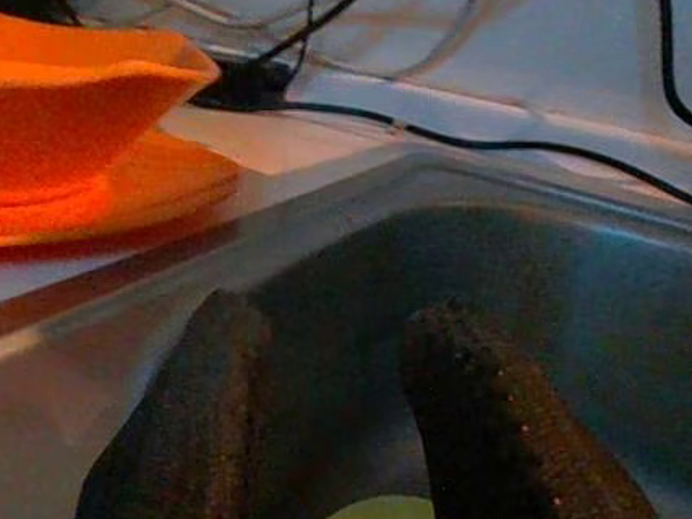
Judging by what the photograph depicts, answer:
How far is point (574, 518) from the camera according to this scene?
2.46 inches

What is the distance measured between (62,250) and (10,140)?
41 millimetres

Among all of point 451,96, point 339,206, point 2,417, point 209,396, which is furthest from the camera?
point 451,96

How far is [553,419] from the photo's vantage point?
7.2 centimetres

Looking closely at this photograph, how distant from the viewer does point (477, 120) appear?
1.600 feet

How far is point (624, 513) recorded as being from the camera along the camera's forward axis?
0.206 feet

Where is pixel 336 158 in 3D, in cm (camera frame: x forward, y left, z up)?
(41.3, 0.8, 6.4)

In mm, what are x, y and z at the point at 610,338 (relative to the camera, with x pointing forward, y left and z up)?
(389, -153, -46)

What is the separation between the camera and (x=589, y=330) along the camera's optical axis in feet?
1.287

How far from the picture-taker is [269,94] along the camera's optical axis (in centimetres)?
51.4

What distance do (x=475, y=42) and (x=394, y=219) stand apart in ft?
0.676

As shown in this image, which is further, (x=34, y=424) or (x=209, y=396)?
(x=34, y=424)

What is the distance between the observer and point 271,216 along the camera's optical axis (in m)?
0.297

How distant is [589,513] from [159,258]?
0.193 metres

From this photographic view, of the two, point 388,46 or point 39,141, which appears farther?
point 388,46

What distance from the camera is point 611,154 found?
0.454m

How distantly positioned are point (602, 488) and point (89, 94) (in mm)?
184

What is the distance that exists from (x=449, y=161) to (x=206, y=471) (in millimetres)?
390

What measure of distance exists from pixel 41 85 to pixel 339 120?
0.330 metres

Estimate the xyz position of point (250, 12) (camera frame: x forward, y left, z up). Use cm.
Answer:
(54.9, 8.3, 21.1)

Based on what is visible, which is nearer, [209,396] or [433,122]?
[209,396]

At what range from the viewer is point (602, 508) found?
0.063 metres

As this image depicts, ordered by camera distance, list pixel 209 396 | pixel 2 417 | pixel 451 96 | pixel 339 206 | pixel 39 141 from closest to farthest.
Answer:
pixel 209 396, pixel 2 417, pixel 39 141, pixel 339 206, pixel 451 96
